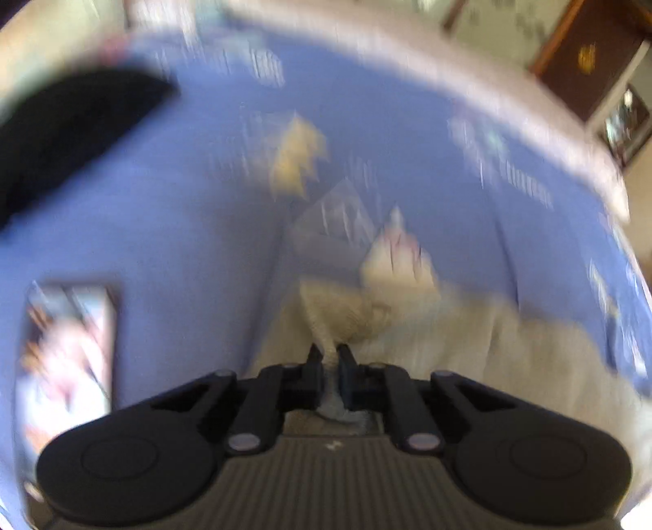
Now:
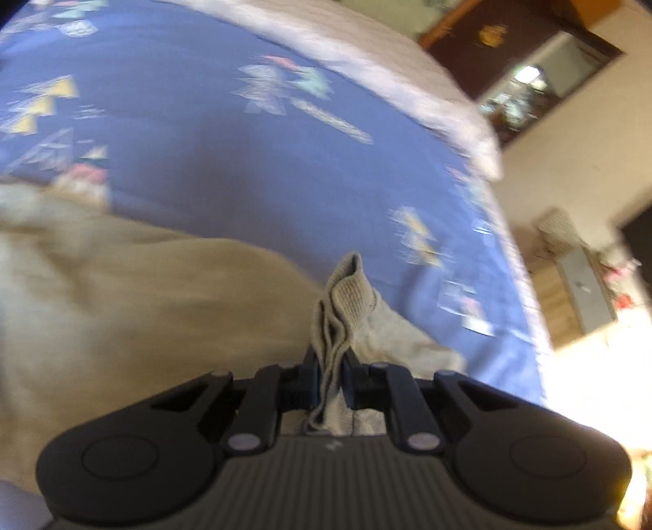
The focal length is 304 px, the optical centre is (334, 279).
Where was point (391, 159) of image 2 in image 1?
[569, 216]
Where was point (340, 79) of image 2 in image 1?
[505, 131]
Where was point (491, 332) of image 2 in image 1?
[646, 370]
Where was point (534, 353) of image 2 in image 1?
out of view
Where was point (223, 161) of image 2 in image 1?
[494, 234]
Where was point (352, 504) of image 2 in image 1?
on the gripper
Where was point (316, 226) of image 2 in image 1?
[561, 293]
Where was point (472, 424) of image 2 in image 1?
on the gripper
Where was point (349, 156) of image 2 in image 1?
[550, 219]
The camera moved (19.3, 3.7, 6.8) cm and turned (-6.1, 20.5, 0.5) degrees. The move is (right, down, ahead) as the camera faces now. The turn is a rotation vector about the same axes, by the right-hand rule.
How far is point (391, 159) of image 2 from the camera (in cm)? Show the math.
In image 1: (569, 216)
Lens distortion: too large to triangulate
Depth by eye ≈ 57.0 cm
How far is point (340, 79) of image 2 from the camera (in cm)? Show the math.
In image 1: (505, 131)
Lens distortion: too large to triangulate
Depth by eye ≈ 66.1 cm
